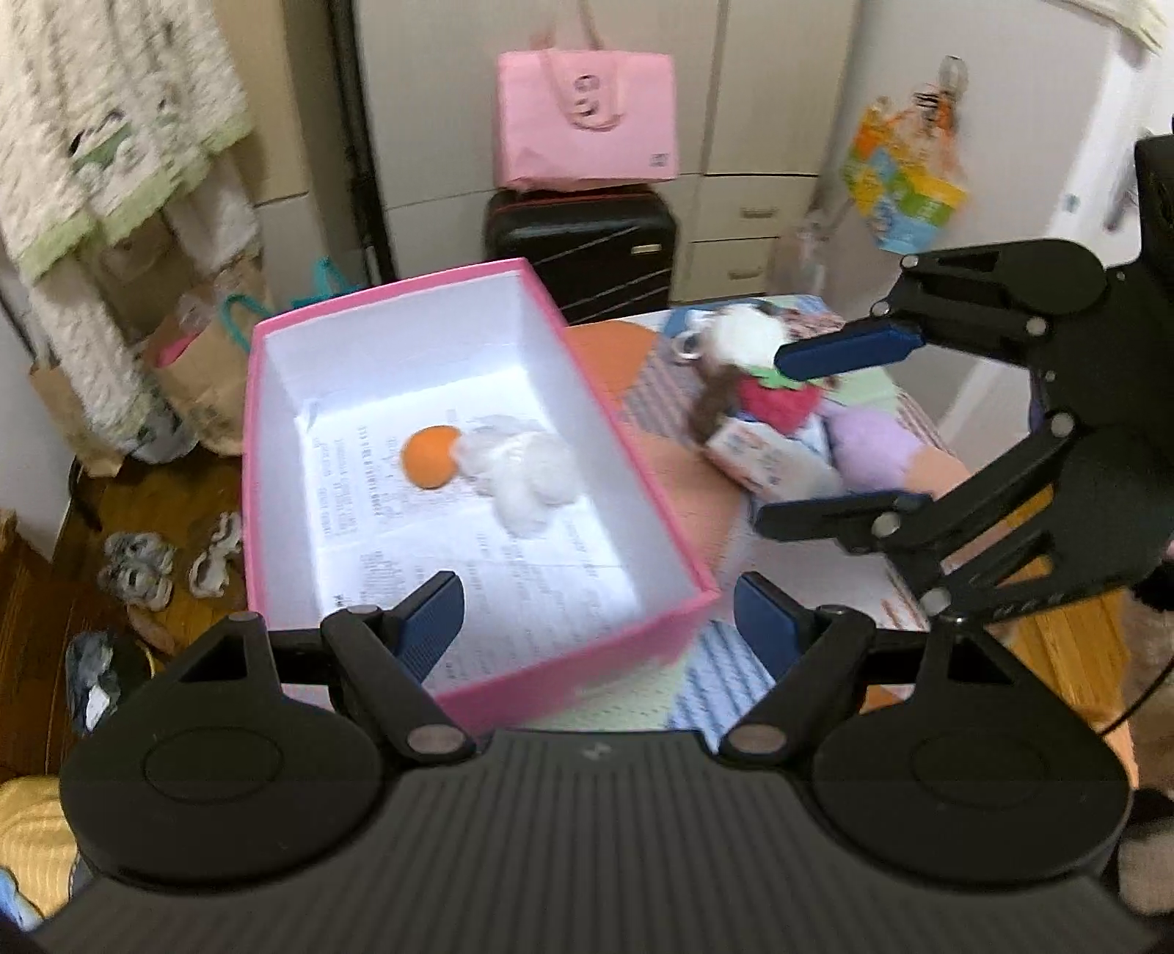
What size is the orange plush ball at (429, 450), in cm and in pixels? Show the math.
Actual span ≈ 4.4 cm
Edges: (426, 489), (432, 426)
Span in the image = √((432 − 426)² + (489 − 426)²) = 63 px
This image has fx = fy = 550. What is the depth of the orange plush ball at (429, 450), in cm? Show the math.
Depth = focal length × actual span ÷ span in the image = 550 × 4.4 ÷ 63 = 38.4 cm
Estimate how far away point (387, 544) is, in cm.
35.0
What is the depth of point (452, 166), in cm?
94.2
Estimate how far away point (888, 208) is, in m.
0.858
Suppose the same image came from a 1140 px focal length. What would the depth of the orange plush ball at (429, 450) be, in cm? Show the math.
Depth = focal length × actual span ÷ span in the image = 1140 × 4.4 ÷ 63 = 79.6 cm
